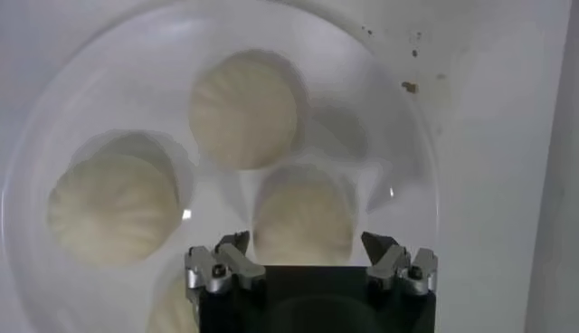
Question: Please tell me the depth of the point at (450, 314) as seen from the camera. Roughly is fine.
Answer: I'd say 27 centimeters.

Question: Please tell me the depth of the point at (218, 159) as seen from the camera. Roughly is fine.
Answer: I'd say 22 centimeters.

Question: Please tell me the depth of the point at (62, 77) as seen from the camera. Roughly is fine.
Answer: I'd say 20 centimeters.

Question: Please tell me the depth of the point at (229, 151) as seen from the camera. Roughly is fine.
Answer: I'd say 22 centimeters.

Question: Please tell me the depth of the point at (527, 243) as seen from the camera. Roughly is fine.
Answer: I'd say 28 centimeters.

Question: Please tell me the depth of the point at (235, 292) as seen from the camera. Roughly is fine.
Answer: I'd say 14 centimeters.

